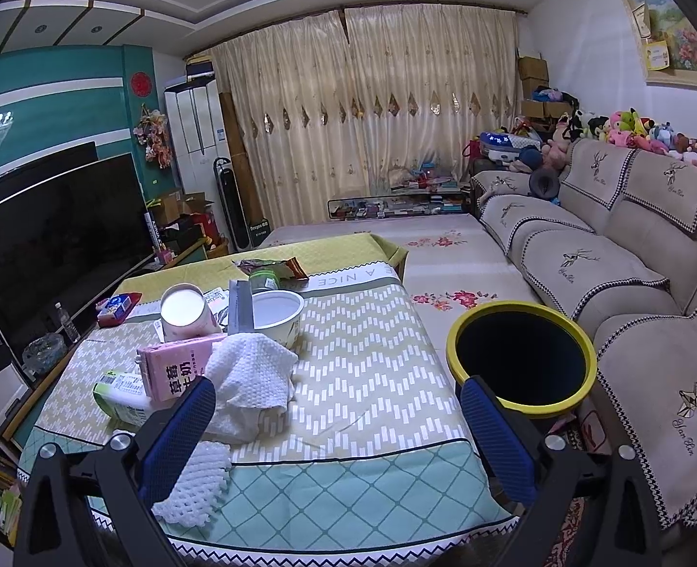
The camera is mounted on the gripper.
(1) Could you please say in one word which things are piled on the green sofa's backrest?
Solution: Beige
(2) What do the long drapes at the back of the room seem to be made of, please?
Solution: Fabric
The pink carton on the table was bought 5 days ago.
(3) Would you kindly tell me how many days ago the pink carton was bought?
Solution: The pink carton was bought 5 days ago.
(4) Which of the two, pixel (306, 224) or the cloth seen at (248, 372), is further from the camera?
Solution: pixel (306, 224)
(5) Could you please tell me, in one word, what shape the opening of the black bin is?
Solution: Round
